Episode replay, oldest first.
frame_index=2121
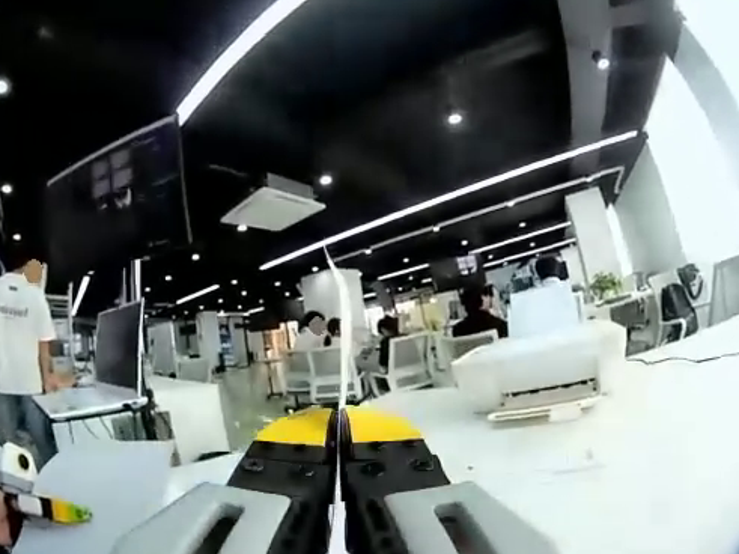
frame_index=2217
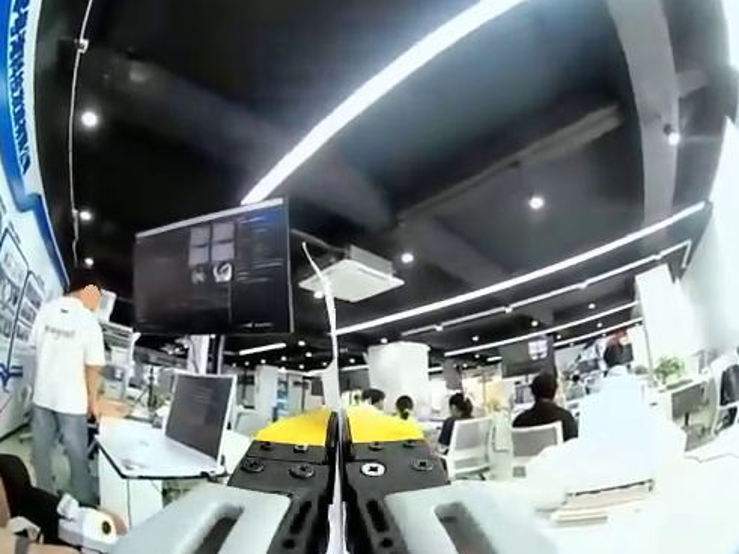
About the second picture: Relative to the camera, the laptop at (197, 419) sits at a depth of 0.70 meters.
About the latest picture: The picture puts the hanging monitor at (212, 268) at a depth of 0.80 meters.
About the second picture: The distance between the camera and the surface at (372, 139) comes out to 2.40 meters.
